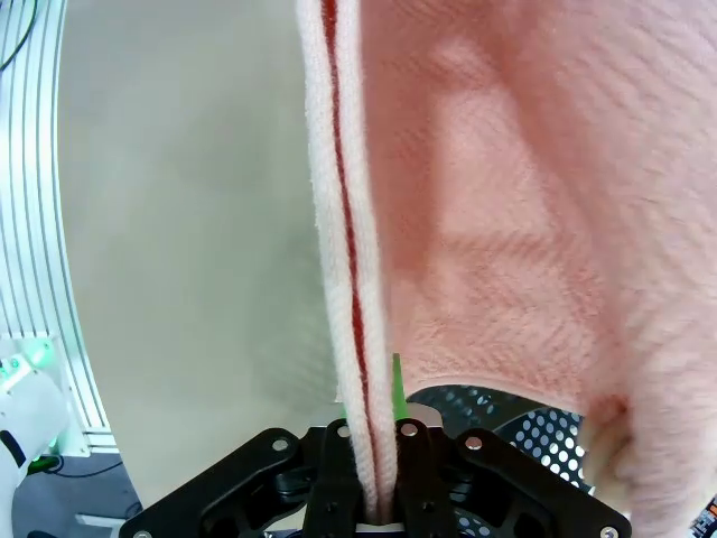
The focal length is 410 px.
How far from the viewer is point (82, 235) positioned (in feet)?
1.27

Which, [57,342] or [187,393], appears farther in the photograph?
[57,342]

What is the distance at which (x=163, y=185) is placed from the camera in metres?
0.40

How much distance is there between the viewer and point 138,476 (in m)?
0.48

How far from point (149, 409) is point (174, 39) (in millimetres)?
448

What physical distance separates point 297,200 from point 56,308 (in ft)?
1.48

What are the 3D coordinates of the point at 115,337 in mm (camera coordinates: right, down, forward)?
(-295, 73, 425)

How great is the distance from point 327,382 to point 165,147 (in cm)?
34.0

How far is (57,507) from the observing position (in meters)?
1.42

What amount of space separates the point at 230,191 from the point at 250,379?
0.23 metres

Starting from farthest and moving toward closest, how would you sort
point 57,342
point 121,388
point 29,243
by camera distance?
point 57,342
point 29,243
point 121,388

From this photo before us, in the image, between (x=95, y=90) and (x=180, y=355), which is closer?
(x=95, y=90)

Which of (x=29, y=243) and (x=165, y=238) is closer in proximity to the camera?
(x=165, y=238)

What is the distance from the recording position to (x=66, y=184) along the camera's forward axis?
370mm

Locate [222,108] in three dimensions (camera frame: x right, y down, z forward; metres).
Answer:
(-0.148, -0.181, 0.392)

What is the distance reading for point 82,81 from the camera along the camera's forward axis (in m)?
0.34

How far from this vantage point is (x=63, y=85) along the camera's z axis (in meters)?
0.34

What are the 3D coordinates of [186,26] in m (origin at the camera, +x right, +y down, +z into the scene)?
(-0.191, -0.276, 0.357)

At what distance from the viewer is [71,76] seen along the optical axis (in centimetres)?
33.8

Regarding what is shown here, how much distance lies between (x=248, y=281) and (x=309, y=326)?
9.0 cm

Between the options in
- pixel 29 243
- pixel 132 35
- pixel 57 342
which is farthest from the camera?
pixel 57 342

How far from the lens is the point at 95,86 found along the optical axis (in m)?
0.35

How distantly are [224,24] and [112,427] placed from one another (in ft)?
1.72
